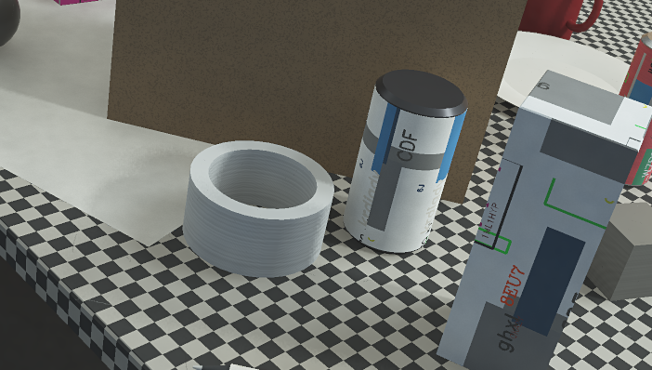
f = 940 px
Q: At what distance from the camera does the spot at pixel (5, 3) appear?
A: 80.4 centimetres
Q: What distance separates the spot at pixel (94, 207) from the camera?
A: 66.8 centimetres
Q: Any idea how far the spot at pixel (94, 207) is from the spot at pixel (645, 145)?
A: 47.5 centimetres
Q: need distance the spot at pixel (648, 208) to the spot at pixel (30, 136)
A: 47.9 centimetres
Q: Please give distance of the spot at pixel (647, 163) from the spot at pixel (641, 225).
A: 16.2 centimetres
Q: 170 centimetres — is the spot at pixel (645, 145) closer than that to the camera? Reply YES or NO.
A: YES
